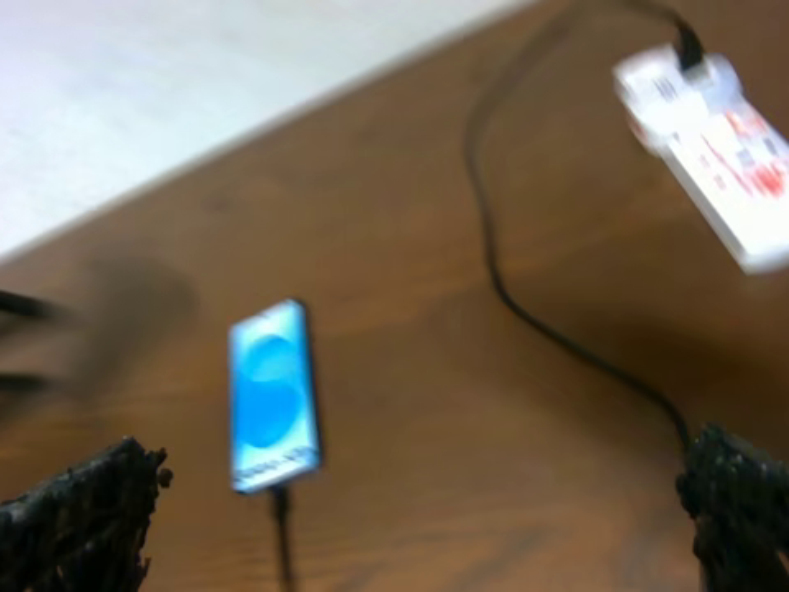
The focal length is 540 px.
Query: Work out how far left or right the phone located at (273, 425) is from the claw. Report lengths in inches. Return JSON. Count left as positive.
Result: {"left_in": 4}
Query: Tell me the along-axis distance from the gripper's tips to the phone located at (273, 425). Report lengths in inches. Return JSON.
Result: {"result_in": 11}
